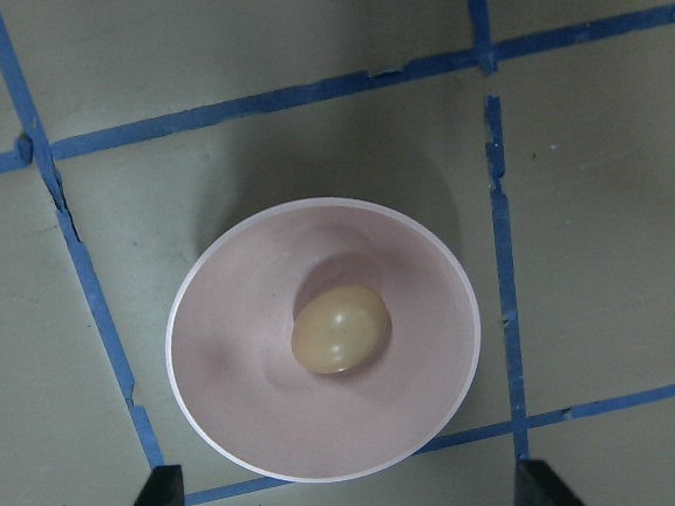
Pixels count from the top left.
How far away is the egg from the hand's fingertips (cm)? A rough figure will do. About 13 centimeters from the egg.
